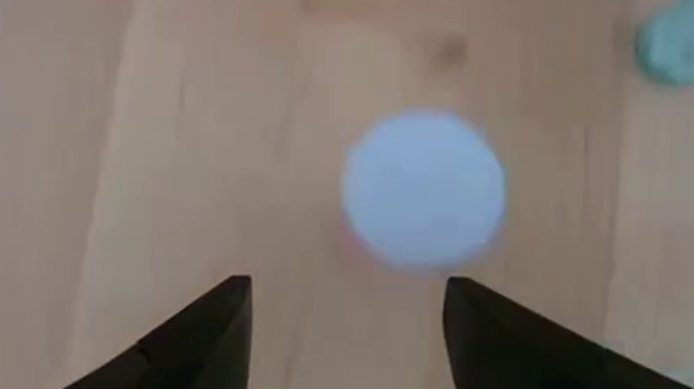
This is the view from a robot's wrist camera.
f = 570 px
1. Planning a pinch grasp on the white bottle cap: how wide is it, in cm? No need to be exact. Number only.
4
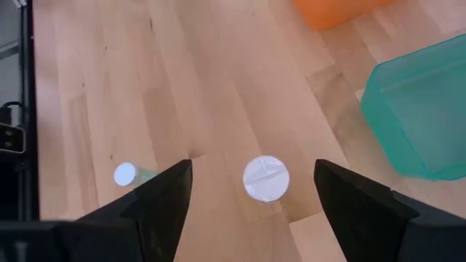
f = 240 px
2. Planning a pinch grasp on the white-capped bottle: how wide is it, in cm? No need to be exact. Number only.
4
